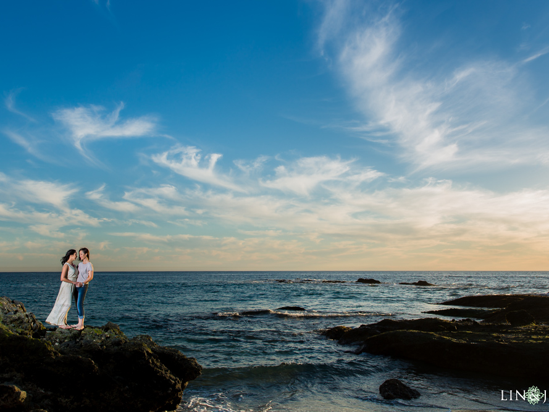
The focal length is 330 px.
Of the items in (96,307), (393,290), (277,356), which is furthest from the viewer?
(393,290)

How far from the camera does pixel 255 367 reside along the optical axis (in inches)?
469

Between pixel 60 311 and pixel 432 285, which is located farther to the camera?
pixel 432 285

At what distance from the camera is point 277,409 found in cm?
819

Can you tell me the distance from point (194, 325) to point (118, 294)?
31.2m

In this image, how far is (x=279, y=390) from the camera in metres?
9.75

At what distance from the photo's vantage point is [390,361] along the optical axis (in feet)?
40.8

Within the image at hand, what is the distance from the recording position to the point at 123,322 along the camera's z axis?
22.2m

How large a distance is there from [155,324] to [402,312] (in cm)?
1939

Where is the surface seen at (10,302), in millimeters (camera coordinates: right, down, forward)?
(-6029, 2222, 7600)

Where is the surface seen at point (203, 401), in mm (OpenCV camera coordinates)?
(-1887, 5236, 8727)

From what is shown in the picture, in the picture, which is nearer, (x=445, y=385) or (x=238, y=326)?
(x=445, y=385)

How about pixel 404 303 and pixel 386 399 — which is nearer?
pixel 386 399

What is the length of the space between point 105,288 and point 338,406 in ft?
203

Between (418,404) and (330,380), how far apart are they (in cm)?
315

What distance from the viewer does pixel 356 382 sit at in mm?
10400

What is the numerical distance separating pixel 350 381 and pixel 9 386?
8.88 m

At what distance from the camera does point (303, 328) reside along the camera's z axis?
19901 millimetres

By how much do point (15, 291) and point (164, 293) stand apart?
25.8 meters

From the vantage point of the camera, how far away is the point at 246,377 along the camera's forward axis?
10.9 metres

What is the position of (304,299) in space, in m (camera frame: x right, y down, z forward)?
(3.68, 11.69, 40.21)

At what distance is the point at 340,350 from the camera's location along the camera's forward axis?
1434 cm

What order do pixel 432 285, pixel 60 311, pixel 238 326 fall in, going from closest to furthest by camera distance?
pixel 60 311
pixel 238 326
pixel 432 285
